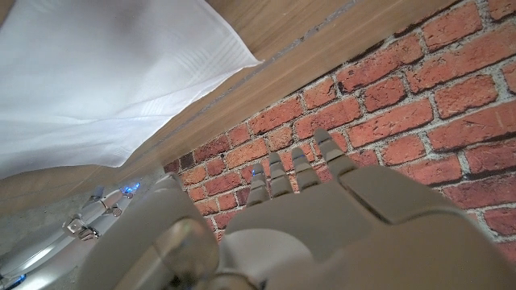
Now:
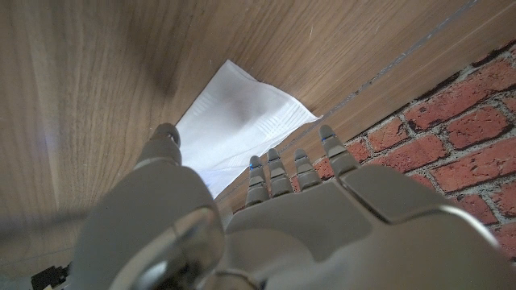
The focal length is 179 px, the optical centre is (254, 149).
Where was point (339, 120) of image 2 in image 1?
[280, 71]
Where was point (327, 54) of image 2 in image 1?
out of view
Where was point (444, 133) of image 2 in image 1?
[362, 97]
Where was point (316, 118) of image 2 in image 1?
[257, 61]
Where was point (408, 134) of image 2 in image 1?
[336, 95]
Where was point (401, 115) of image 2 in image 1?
[333, 76]
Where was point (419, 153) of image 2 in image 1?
[341, 113]
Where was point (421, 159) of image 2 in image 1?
[341, 118]
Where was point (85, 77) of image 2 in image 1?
out of view
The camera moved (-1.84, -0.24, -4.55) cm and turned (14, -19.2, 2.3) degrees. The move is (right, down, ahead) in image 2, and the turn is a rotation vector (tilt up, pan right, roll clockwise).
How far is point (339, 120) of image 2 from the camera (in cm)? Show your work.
Match in image 1: (280, 71)
Lens distortion: small, but non-square pixels can throw off triangulation
Depth ≈ 38.6 cm
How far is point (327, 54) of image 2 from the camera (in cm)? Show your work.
Match in image 1: out of view, so can't triangulate
Depth ≈ 20.0 cm
